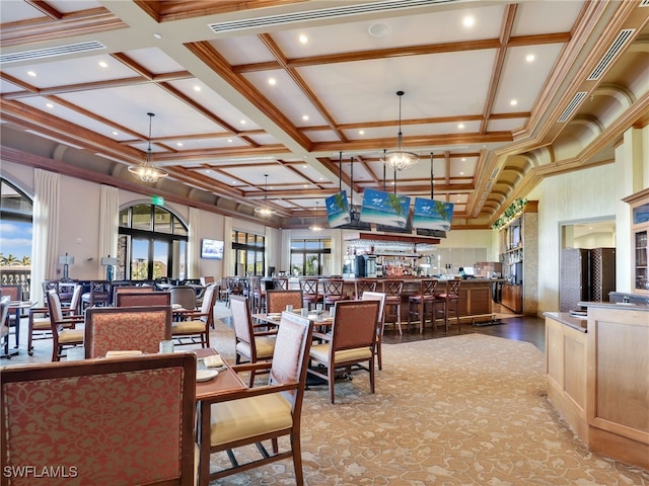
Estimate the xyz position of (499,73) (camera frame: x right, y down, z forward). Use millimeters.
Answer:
(2281, -2215, 4871)

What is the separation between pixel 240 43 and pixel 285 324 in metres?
3.48

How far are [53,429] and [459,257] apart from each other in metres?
18.8

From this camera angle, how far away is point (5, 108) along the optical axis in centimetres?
631

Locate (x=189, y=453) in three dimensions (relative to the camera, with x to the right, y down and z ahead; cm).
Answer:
(-55, 86, 152)

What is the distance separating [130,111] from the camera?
6539 mm

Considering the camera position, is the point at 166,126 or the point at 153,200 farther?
the point at 153,200

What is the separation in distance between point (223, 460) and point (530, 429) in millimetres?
2452

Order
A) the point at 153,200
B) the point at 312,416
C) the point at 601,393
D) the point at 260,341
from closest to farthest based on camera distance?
the point at 601,393, the point at 312,416, the point at 260,341, the point at 153,200

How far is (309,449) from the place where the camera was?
272cm

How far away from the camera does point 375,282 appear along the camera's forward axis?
301 inches

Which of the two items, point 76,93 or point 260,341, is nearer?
point 260,341

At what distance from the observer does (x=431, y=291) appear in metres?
8.20

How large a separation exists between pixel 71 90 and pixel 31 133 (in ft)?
11.2

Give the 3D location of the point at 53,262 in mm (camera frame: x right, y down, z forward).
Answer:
(-6194, 452, 8531)

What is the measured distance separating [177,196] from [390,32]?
9.94m

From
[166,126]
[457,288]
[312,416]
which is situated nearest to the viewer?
[312,416]

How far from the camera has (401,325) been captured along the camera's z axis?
782 centimetres

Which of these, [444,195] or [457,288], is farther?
[444,195]

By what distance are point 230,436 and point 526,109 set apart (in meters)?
6.38

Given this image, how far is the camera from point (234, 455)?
262cm

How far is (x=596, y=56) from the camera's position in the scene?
14.0 ft

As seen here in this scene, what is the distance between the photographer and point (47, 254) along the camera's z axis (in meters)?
8.40
